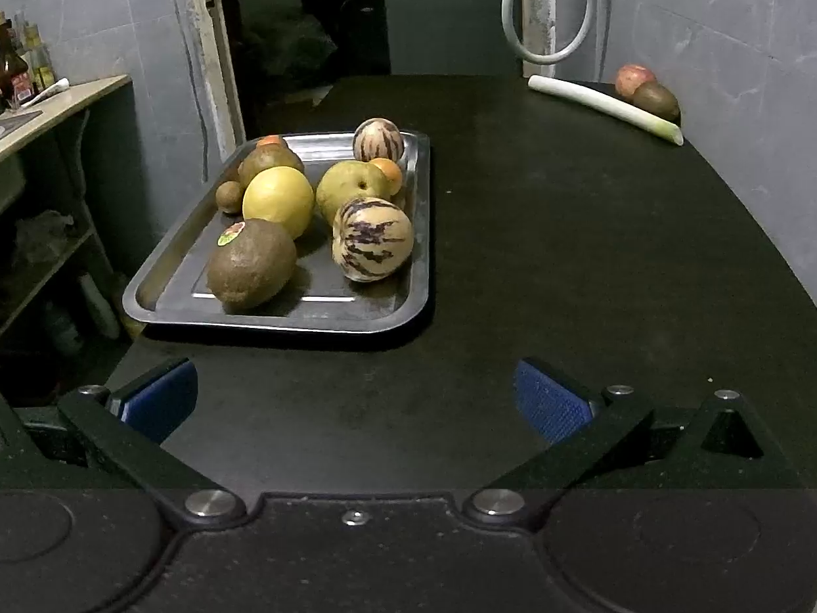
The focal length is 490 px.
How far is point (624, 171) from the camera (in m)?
0.435
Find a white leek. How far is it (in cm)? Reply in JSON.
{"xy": [607, 109], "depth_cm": 55.6}
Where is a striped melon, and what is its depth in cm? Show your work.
Location: (372, 238)
Endpoints: (373, 196), (373, 282)
Size in the image = 282 - 196 = 86 px
Actual size ~ 5.5 cm
Depth = focal length * actual size / size in the image = 490 * 5.5 / 86 = 31.3 cm
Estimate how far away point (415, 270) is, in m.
0.314
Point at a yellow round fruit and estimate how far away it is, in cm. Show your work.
Location: (280, 201)
Endpoints: (249, 184), (314, 212)
Size in the image = sqrt((314 - 249)**2 + (212 - 184)**2) = 71 px
Actual size ~ 5.4 cm
Depth = focal length * actual size / size in the image = 490 * 5.4 / 71 = 37.3 cm
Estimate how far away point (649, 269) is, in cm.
31.3
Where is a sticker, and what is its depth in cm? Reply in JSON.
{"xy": [232, 233], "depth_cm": 31.2}
